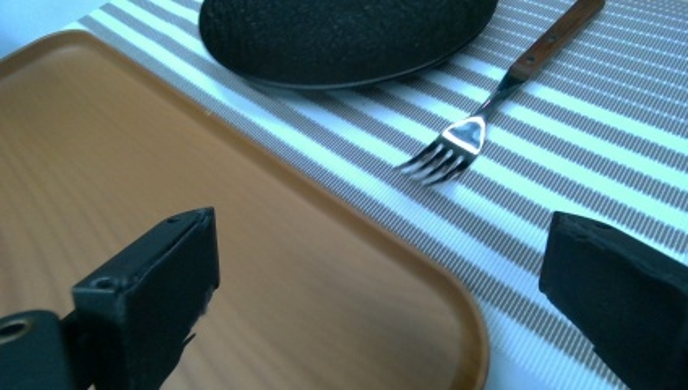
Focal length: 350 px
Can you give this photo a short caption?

A wrist camera's view of a table set with a wooden tray, a dark dish and a fork on a striped cloth.

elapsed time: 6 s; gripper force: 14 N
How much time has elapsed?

6 seconds have elapsed.

i need the depth for point [317, 177]
Roughly is fine.

19 centimeters

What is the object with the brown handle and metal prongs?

It is a fork.

Verify: point [159, 299] has smaller depth from the camera than point [589, 142].

yes

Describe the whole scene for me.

A brown wood-grain tray with rounded corners sits on a grey and white striped cloth, partly out of view on the left. Beyond it are a dark, textured dish or plate and a fork with a brown handle. Two black gripper fingers reach in from the lower left and right edges.

quick q: point [193, 225] farther from cam than the fork at [487, 104]?

no

